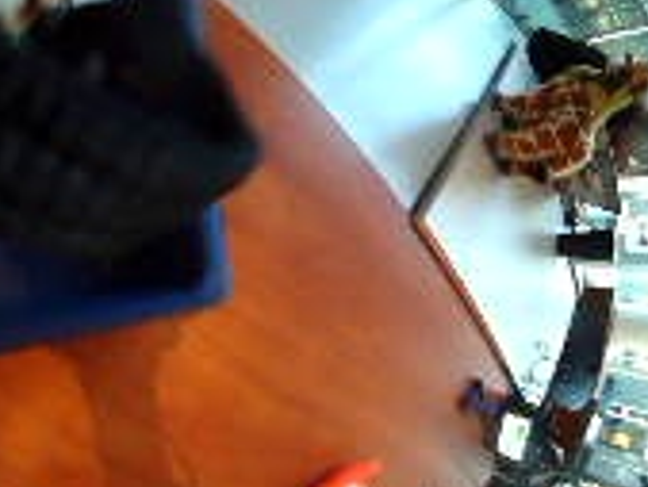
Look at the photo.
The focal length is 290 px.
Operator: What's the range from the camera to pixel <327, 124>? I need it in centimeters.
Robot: 33 cm
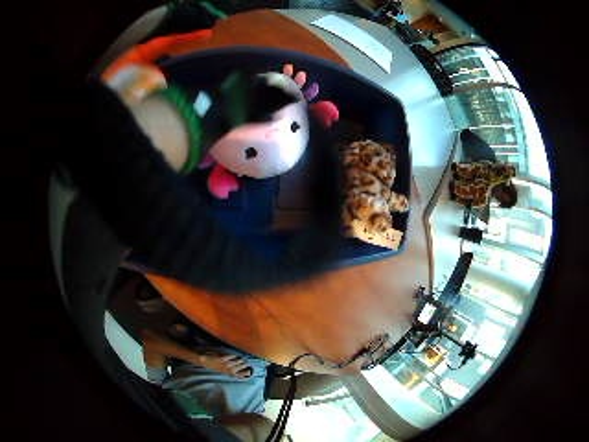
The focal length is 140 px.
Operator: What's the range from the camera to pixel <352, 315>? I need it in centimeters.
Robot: 30 cm
